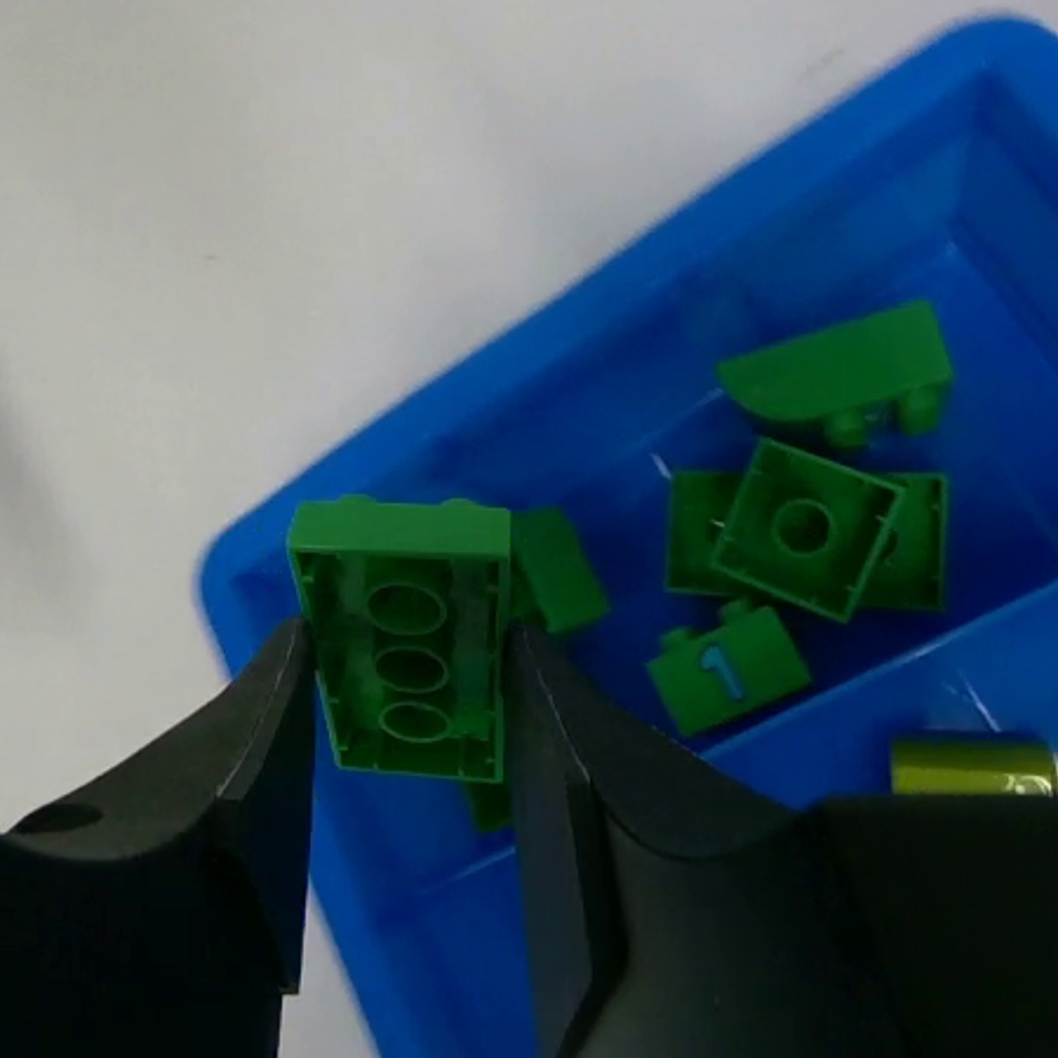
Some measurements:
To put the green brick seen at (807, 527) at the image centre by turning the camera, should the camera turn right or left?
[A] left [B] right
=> [B] right
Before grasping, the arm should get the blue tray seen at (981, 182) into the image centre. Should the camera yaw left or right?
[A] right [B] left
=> [A] right
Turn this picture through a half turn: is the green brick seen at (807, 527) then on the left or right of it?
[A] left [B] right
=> [A] left
